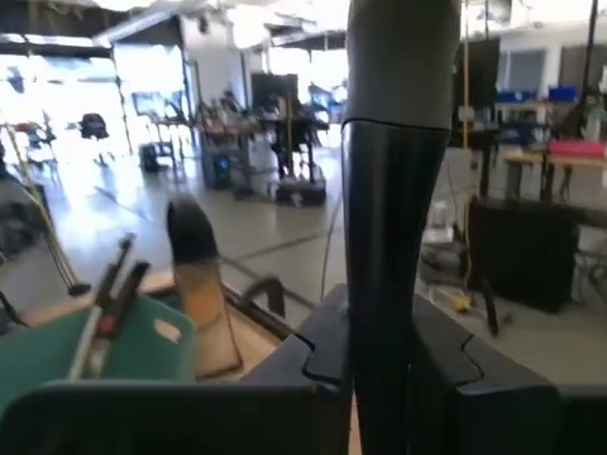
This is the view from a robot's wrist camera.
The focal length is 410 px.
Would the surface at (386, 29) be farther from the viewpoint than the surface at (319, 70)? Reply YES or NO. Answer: NO
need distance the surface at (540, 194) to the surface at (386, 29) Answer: 2.8 m
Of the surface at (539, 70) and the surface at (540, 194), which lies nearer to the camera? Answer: The surface at (540, 194)
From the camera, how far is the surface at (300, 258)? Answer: 3.0 m
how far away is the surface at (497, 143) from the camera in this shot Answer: 2.7 m
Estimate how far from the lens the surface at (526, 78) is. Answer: 3.4 m
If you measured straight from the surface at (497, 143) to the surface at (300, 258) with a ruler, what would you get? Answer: 1.6 m
